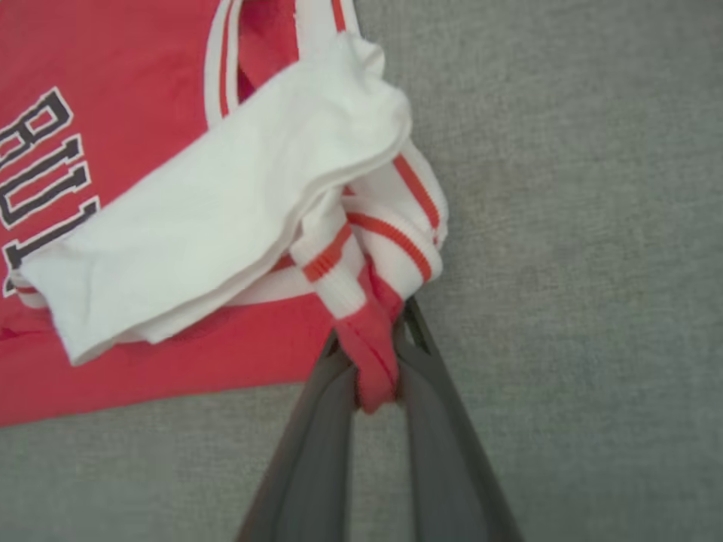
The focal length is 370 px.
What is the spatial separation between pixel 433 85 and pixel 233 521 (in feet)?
0.53

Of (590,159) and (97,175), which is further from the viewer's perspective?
(97,175)

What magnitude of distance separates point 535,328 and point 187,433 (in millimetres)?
123

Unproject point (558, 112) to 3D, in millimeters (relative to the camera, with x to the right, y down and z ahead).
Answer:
(58, -47, 107)

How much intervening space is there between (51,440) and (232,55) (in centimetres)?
16.9

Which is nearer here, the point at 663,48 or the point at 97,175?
the point at 663,48

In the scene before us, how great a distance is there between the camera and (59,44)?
152mm

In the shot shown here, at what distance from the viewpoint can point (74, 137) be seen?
0.14m

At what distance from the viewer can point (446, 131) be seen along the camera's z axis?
11.5 centimetres

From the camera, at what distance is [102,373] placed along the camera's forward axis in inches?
5.32

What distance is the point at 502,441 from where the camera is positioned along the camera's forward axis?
0.341 feet

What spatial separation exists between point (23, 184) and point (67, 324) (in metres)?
0.08

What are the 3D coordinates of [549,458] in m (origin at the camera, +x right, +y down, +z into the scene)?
(0.052, 0.052, 0.101)

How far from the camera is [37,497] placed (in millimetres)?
151

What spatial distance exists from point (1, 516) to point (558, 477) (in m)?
0.23

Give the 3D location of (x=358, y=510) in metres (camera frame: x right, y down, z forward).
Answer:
(-0.001, 0.074, 0.113)

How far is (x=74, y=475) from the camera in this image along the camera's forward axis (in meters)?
0.15

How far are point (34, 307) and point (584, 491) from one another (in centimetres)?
19.8

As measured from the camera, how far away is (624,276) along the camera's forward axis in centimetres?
9.9

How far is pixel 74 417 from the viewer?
0.15 metres

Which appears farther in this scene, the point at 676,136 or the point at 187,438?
the point at 187,438
